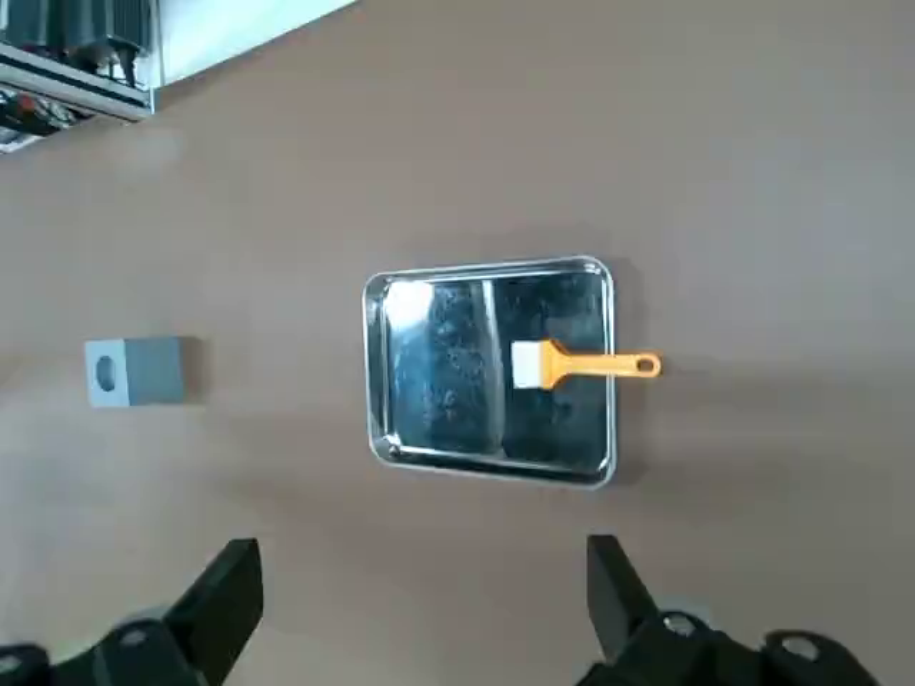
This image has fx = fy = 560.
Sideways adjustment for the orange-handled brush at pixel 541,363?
Right by 3.2 inches.
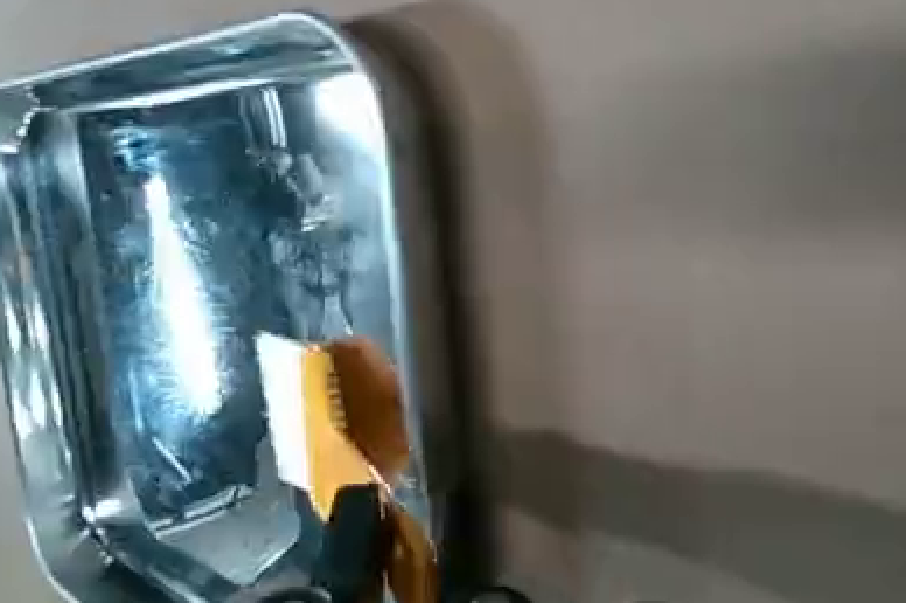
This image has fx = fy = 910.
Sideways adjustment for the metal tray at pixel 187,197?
Left by 3.1 inches.
